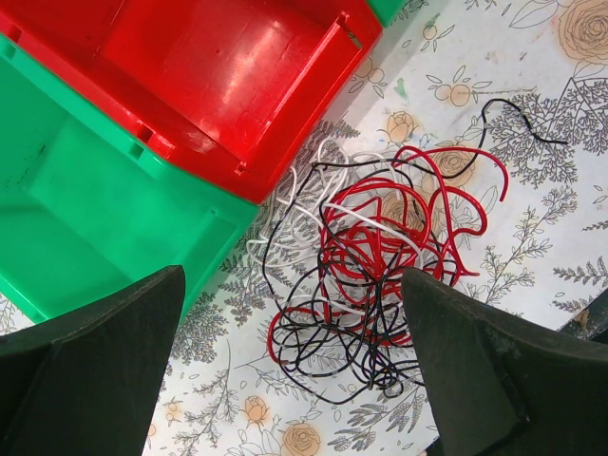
> How far does the arm still need to advance before the fingertips are even with the green tray seen at 98,213 in cm?
10.5
> Robot, how far forward along the gripper's pointing direction is the red bin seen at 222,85 from your fingertips in cm?
15.2
> The green tray seen at 98,213, relative to the gripper: left side or right side?
left
> distance left right from fingers to the red bin in cm? Positive means right.
-4.9
